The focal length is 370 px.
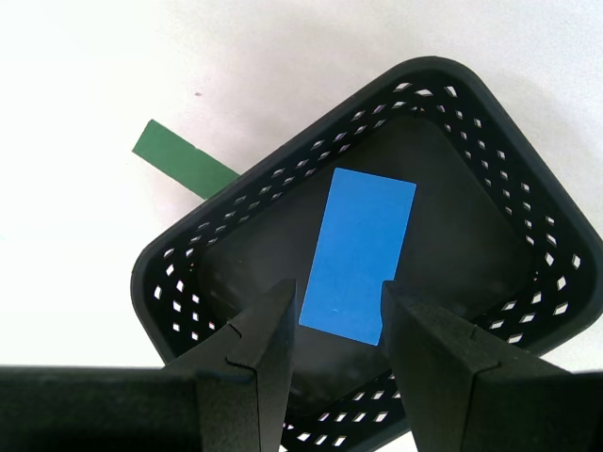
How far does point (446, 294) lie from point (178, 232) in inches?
5.58

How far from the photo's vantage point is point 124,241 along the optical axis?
8.83 inches

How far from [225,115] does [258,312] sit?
0.168m

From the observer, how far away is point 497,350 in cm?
6.3

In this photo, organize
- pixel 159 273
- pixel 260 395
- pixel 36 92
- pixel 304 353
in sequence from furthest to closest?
pixel 36 92
pixel 304 353
pixel 159 273
pixel 260 395

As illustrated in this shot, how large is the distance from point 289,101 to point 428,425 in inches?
7.28

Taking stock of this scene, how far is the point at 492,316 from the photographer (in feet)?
0.610

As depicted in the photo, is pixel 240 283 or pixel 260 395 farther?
pixel 240 283

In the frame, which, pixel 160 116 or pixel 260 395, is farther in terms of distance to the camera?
pixel 160 116

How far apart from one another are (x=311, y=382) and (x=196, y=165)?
14.3 cm

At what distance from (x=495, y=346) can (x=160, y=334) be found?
14.5 cm

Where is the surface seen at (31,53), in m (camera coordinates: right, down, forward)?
(-0.182, -0.115, 0.238)

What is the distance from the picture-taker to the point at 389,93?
0.165 metres

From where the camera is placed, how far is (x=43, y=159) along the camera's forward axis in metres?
0.233

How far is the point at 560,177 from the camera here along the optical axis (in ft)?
0.645

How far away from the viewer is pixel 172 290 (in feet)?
0.617

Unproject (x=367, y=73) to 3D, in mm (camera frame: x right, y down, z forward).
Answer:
(35, -89, 209)

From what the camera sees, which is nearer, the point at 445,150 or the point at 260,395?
the point at 260,395

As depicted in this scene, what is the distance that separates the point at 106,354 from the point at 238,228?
11.5cm

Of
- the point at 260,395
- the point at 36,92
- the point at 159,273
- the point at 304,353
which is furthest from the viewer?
the point at 36,92

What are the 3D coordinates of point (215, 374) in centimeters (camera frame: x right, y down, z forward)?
(-1.0, 1.6, 4.0)

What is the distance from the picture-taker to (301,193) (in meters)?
0.209

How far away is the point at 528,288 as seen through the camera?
188 mm
